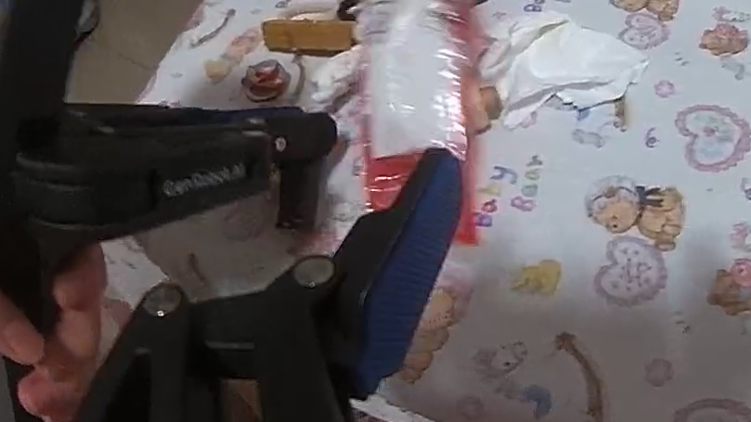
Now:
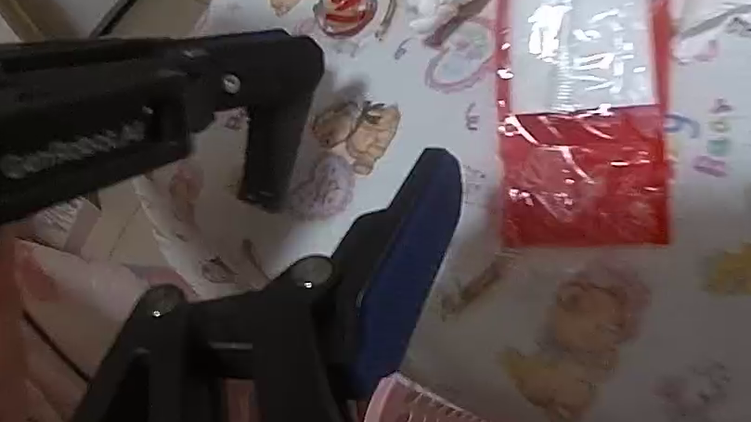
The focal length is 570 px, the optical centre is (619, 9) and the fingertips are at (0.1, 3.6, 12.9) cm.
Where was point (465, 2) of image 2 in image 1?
[353, 80]
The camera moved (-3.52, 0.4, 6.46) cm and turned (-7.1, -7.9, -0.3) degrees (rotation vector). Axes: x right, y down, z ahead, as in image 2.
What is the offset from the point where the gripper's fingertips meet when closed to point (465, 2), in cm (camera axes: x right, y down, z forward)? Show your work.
Same point in image 1: (353, 80)
Lens distortion: too large to triangulate
Estimated depth ≈ 20.9 cm
Right of the camera ≈ -5.8 cm
Down from the camera ≈ -0.3 cm
Offset = (right, down, depth) - fingertips = (-5.8, -0.3, 20.9) - (0.1, 3.6, 12.9) = (-5.9, -3.9, 8.0) cm
Would closing now pinch that exact spot? no
